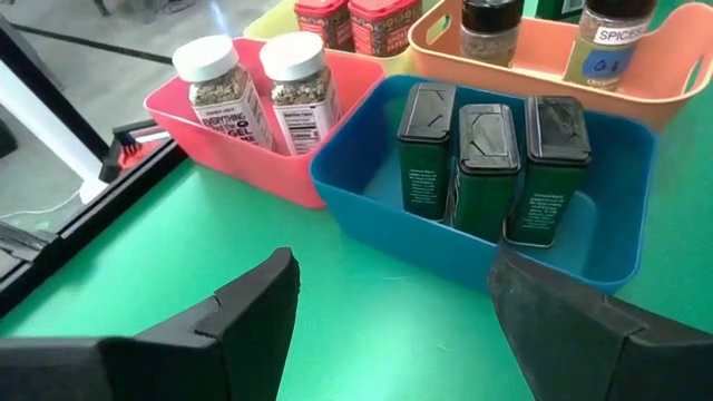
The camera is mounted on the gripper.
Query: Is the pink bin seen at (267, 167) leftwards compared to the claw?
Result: yes
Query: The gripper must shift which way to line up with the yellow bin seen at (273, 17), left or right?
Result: left
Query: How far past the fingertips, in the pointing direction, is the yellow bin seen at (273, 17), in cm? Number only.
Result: 36.1
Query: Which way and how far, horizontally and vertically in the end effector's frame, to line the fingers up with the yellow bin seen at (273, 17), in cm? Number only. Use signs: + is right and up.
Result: [-11.0, 11.6]
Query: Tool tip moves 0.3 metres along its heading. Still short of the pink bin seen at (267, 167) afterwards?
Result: no
